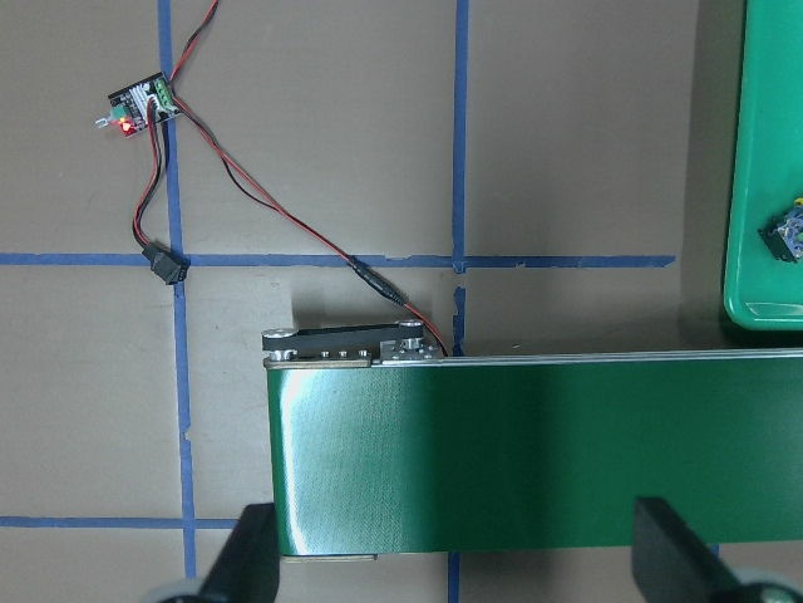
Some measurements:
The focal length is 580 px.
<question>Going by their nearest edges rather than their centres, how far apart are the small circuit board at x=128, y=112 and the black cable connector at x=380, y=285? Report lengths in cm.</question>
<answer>Approximately 18.2cm.</answer>
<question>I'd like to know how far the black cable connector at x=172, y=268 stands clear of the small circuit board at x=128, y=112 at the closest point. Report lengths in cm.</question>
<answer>Approximately 8.7cm.</answer>
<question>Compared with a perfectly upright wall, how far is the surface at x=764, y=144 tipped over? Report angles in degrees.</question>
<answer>Approximately 88°.</answer>
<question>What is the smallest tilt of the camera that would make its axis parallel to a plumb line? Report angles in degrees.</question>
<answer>Approximately 8°.</answer>
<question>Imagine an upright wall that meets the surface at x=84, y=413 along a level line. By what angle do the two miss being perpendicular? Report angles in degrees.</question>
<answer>Approximately 0°.</answer>
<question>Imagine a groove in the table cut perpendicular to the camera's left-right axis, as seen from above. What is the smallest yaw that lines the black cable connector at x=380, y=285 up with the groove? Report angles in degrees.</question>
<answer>Approximately 53°.</answer>
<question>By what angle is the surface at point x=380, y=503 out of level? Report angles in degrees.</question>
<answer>Approximately 2°.</answer>
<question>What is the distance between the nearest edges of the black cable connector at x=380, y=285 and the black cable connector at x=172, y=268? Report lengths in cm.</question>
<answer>Approximately 13.4cm.</answer>
